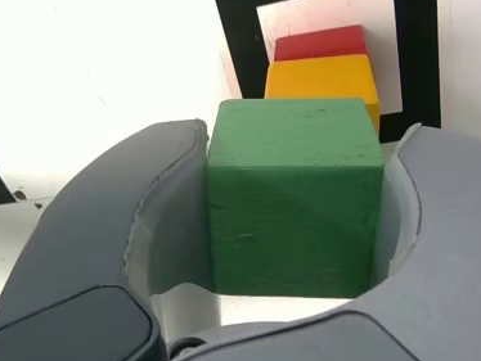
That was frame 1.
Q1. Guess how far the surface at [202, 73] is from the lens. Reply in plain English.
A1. It's about 10.2 in away.

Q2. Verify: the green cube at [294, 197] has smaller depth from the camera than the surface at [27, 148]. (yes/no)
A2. yes

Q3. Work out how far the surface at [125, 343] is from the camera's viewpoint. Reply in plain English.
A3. 2.6 in from the camera.

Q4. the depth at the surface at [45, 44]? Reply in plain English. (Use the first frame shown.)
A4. About 10.1 in.

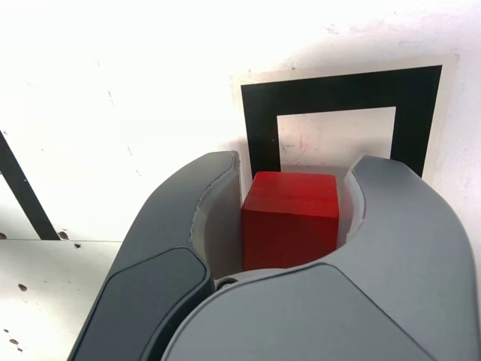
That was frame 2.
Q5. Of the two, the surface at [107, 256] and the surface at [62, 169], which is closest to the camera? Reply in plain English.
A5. I'd say the surface at [62, 169].

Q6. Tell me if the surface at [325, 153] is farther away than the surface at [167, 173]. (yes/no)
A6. no

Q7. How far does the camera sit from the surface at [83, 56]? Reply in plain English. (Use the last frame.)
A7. 6.5 in from the camera.

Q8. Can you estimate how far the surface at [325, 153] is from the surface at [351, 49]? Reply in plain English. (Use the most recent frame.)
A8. About 2.2 in apart.

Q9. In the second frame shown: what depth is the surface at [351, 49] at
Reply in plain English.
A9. The depth is 5.5 in.

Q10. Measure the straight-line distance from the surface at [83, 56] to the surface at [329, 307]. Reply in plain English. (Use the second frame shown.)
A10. ~7.1 in

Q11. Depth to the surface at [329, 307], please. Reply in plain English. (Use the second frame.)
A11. Approximately 2.1 in.

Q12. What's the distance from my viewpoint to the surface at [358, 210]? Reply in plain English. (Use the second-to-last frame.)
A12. I'd say 4.2 in.

